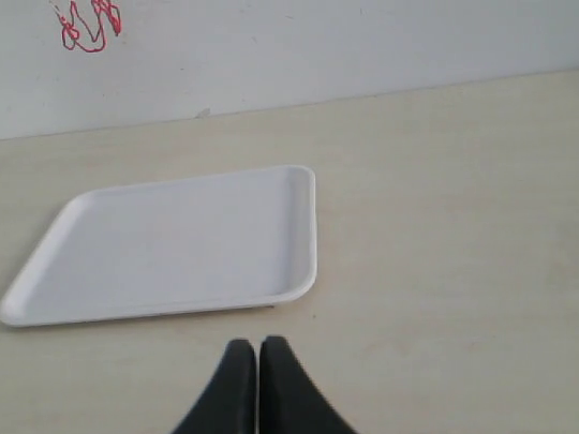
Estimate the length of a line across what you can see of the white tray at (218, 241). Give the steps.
True size ≈ 26.3 cm
Edges: (29, 259), (316, 231)
Size in the image = √((316 − 29)² + (259 − 231)²) = 288 px
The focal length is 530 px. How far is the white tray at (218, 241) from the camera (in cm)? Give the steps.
Depth = focal length × true size / size in the image = 530 × 26.3 / 288 = 48.4 cm
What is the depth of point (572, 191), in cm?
43.2
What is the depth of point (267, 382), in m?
0.096
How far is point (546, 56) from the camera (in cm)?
61.0
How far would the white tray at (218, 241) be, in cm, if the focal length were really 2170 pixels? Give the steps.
Depth = focal length × true size / size in the image = 2170 × 26.3 / 288 = 198.2 cm
